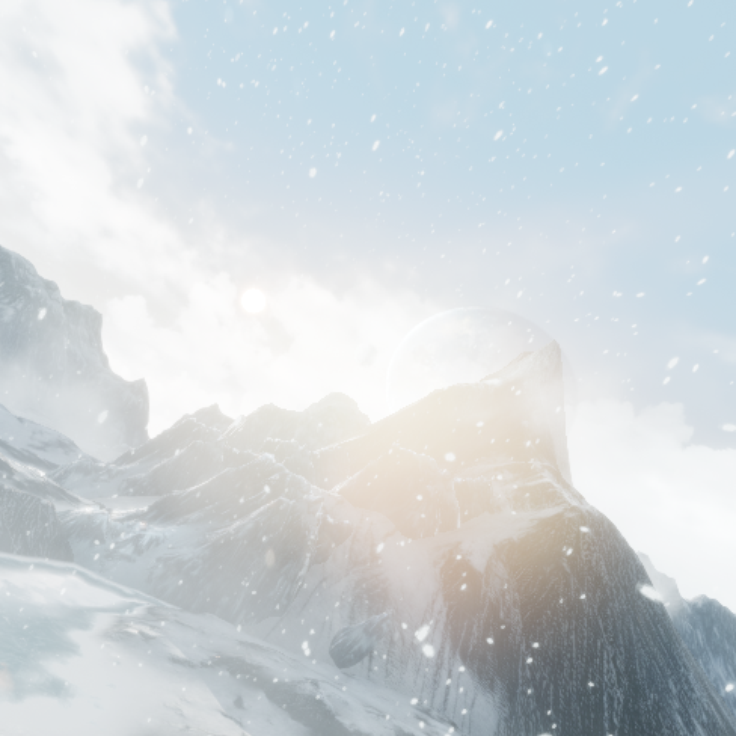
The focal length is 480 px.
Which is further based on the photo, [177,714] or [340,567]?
[340,567]

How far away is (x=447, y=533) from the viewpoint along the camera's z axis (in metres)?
24.2

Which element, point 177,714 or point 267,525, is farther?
point 267,525

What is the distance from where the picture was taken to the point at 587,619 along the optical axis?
64.4ft

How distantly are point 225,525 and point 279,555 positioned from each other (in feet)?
7.96

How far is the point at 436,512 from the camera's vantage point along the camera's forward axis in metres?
24.4

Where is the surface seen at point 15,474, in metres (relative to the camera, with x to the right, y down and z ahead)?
(-14.87, 4.60, 19.31)

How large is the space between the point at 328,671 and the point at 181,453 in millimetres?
19933

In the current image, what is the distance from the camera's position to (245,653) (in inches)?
448

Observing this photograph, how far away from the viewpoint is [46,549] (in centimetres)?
1266

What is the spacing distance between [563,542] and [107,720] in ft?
68.0

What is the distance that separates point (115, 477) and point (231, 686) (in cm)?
2201

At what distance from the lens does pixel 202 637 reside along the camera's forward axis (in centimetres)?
1168

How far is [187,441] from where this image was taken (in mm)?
32351

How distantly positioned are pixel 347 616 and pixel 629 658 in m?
10.8

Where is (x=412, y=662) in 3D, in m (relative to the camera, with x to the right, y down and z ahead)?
(1.42, 9.81, 16.07)

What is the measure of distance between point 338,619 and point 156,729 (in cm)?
1123

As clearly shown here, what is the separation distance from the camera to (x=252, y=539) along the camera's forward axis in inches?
682

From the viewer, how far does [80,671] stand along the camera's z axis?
24.9ft

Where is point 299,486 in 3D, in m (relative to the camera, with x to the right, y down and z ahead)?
(-3.14, 5.45, 21.53)

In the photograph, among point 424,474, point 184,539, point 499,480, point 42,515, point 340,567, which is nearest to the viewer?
point 42,515

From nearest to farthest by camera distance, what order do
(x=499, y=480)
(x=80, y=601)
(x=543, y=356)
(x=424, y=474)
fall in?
(x=80, y=601) → (x=424, y=474) → (x=499, y=480) → (x=543, y=356)

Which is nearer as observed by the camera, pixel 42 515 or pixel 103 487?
pixel 42 515
